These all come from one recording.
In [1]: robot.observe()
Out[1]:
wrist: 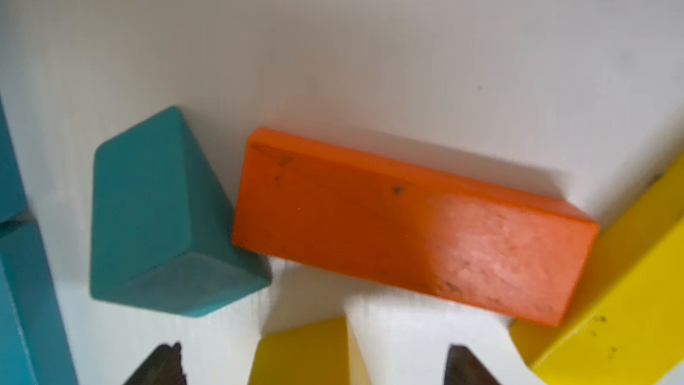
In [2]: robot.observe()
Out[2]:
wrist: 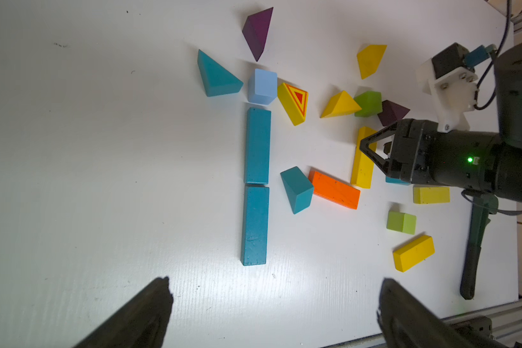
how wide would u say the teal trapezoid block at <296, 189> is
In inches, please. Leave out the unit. 1.4
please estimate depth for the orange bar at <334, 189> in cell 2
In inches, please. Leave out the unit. 12.4
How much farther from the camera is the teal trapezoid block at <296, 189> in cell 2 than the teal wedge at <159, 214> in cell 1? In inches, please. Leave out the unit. 7.3
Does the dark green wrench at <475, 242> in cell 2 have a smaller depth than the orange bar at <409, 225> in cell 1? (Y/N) N.
